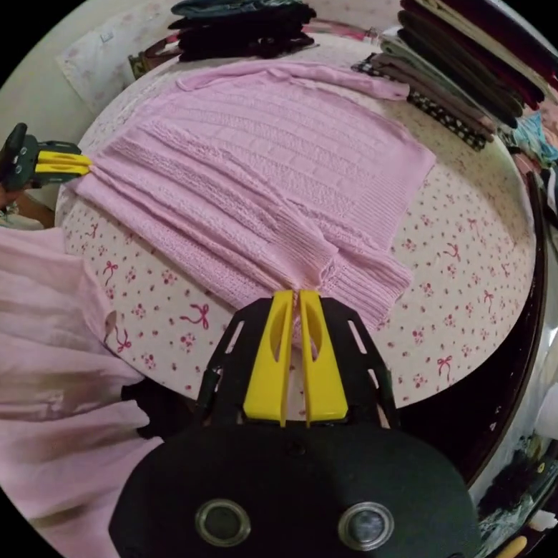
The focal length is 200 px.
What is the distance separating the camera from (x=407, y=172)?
0.254 m

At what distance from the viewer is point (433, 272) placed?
8.38 inches

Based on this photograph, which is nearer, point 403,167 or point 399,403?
point 399,403

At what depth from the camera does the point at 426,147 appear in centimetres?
27.4

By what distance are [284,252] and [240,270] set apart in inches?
1.89

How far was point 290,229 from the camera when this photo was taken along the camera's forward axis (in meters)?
0.206

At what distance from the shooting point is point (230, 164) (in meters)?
0.227

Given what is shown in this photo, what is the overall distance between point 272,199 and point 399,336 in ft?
0.688

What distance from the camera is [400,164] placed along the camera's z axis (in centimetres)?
25.8

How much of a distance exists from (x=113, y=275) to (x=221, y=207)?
0.592 feet

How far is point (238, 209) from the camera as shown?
0.216m

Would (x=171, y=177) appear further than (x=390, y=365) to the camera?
Yes

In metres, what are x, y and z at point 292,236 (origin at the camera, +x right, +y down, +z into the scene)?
(0.014, -0.044, 0.205)

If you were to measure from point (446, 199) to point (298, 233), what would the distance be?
0.268m

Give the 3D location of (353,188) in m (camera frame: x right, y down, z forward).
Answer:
(0.096, -0.122, 0.242)

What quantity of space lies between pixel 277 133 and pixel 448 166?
1.051 ft

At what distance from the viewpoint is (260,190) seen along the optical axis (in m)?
0.214

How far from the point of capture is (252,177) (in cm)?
22.1

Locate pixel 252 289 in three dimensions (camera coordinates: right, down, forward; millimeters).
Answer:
(-27, 10, 198)

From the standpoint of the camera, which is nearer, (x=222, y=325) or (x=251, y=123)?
(x=222, y=325)

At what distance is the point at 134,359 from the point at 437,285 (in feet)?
1.301
